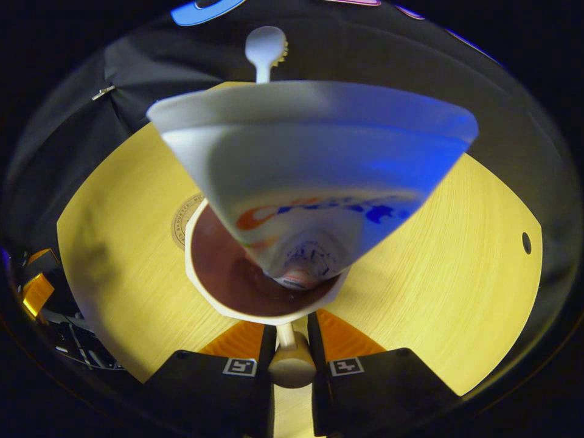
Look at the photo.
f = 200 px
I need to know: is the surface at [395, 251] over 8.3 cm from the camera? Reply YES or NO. YES.
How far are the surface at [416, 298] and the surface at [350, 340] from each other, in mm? 138 mm.
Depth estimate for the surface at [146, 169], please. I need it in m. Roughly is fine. 0.30 m.
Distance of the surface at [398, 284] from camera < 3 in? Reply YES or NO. NO.
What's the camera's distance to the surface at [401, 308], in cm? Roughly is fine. 16 cm.
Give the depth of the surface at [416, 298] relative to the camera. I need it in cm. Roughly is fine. 17 cm.
